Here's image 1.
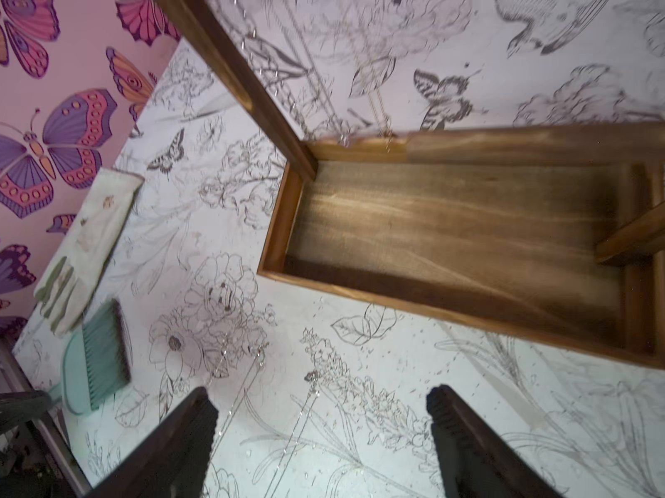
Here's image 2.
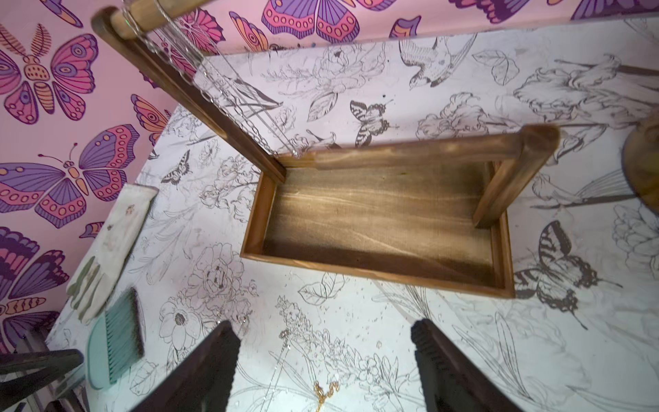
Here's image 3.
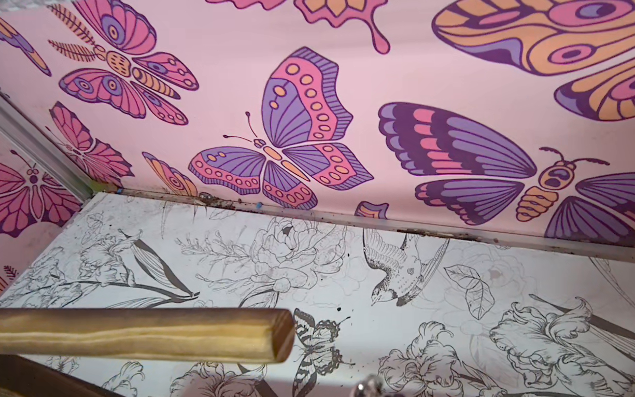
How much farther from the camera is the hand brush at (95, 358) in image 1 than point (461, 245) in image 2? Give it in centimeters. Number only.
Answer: 12.0
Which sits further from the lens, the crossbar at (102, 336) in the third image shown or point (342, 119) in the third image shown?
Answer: point (342, 119) in the third image shown
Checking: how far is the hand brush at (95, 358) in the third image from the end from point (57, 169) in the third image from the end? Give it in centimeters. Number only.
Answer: 35.5
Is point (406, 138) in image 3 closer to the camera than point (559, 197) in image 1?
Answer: No
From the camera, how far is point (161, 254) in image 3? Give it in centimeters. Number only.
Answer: 54.8
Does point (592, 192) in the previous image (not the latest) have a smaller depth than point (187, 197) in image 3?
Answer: Yes
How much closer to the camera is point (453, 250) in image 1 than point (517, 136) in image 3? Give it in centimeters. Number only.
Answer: 4.6
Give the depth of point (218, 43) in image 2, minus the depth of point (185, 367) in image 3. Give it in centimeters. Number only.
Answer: 19.8
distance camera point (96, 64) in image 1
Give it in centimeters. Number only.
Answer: 49.3
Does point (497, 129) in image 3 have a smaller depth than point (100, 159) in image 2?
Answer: Yes
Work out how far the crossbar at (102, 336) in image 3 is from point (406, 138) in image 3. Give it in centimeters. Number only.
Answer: 30.5
